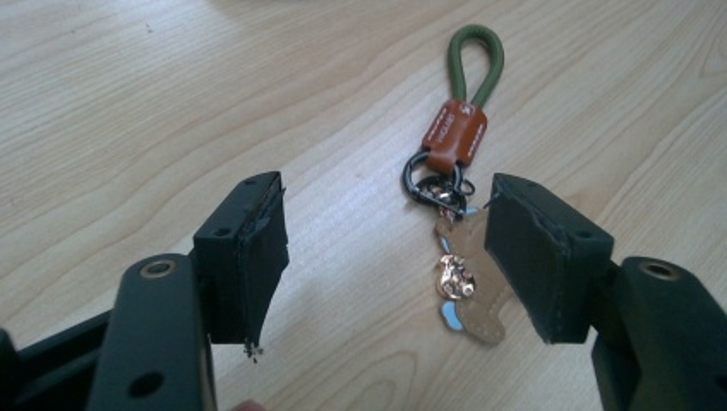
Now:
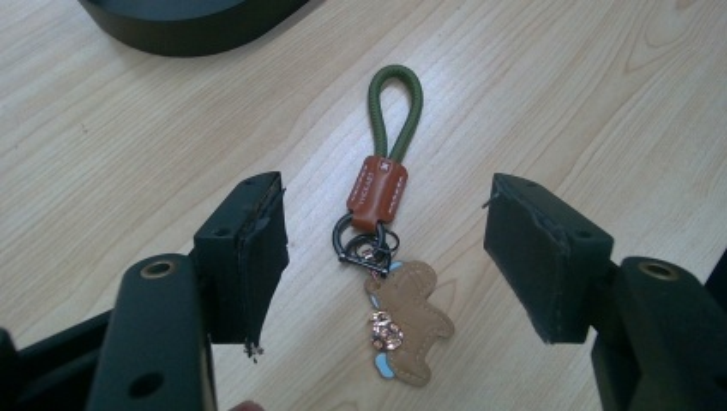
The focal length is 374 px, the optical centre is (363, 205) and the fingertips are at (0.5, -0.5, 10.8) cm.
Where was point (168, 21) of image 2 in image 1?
out of view
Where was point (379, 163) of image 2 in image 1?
[461, 106]
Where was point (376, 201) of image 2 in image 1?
[457, 141]
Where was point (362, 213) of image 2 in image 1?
[441, 150]
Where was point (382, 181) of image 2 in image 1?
[464, 123]
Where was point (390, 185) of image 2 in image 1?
[470, 130]
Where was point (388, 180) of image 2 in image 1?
[469, 124]
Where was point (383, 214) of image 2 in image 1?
[462, 156]
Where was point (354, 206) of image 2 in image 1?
[431, 143]
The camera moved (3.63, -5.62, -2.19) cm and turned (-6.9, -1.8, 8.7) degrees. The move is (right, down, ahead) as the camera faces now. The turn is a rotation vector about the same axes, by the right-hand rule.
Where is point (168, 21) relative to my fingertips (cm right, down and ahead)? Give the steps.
Match in image 1: out of view, so can't triangulate
Depth by eye: about 20.1 cm
Right of the camera: about -10.6 cm
Down from the camera: about -10.1 cm
From the fingertips = (right, down, depth) - fingertips = (-10.6, -10.1, 20.1) - (0.5, -0.5, 10.8) = (-11.1, -9.6, 9.3) cm
Between the fingers? no
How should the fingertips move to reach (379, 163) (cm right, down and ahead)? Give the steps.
Match in image 1: (461, 106)
Lens distortion: small
With the camera's turn undone = (461, 106) rotated by (6.9, 1.8, -8.7) degrees = (458, 39)
Shift in y = 39 - 163 = -124 px
Pixels from centre = 39 - 205 = -166 px
Depth = (focal length * move down - pixels from centre * move ahead) / shift = (374 * (-5.62) - (-166) * (-2.19)) / (-124) = (-2101.88 - 363.54) / (-124) = -2465.42 / (-124) = 19.9 cm
Right of the camera = (x - centre x) * depth / focal length = (379 - 363) * 19.9 / 374 = 0.9 cm
Down from the camera = (y - centre y) * depth / focal length = (163 - 205) * 19.9 / 374 = -2.2 cm
From the fingertips = (right, down, depth) - fingertips = (0.9, -2.2, 19.9) - (0.5, -0.5, 10.8) = (0.4, -1.7, 9.1) cm
Between the fingers? no
